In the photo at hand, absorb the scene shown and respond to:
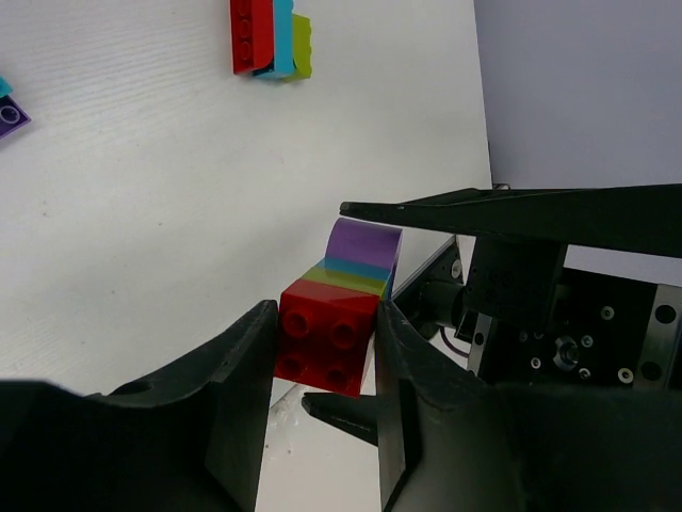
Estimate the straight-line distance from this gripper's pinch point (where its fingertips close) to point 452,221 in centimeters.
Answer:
6.0

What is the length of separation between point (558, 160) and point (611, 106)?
10.4 cm

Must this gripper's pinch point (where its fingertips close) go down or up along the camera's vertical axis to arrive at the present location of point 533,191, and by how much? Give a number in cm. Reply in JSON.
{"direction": "up", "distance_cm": 4.7}

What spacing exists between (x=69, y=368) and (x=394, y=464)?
11.26 inches

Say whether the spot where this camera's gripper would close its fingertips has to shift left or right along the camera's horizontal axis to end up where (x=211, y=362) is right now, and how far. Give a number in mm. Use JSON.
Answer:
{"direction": "left", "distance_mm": 21}

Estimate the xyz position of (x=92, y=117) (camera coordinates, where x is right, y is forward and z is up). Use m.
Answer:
(-0.161, 0.271, 0.095)

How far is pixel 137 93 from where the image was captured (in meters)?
0.289

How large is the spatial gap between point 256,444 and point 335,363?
1.44 inches

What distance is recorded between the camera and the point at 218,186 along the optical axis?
345mm

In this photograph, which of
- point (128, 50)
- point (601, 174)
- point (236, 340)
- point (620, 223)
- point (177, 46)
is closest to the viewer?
point (236, 340)

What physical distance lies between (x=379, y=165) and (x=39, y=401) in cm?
47.5

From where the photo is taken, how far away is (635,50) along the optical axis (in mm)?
523

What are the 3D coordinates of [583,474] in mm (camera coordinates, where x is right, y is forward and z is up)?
(18, 30, -15)

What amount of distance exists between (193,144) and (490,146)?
554 mm

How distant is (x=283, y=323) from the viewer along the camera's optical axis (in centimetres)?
13.5

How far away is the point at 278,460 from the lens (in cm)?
44.7

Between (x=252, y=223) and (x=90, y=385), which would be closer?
(x=90, y=385)

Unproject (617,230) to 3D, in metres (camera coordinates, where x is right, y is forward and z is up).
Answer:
(0.091, 0.133, 0.010)

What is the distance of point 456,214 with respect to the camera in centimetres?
15.8

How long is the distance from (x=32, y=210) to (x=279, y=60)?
0.207 metres

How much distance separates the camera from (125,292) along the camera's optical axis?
0.305m

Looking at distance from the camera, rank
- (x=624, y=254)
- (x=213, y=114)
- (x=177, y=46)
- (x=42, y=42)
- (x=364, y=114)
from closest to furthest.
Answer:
(x=42, y=42)
(x=177, y=46)
(x=213, y=114)
(x=364, y=114)
(x=624, y=254)

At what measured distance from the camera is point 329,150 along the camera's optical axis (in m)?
0.427

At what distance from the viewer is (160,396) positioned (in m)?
0.066

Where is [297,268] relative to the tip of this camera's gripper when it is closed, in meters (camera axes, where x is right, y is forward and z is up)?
(-0.034, 0.274, 0.011)

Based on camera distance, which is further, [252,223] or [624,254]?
[624,254]

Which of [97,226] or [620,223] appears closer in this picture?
[620,223]
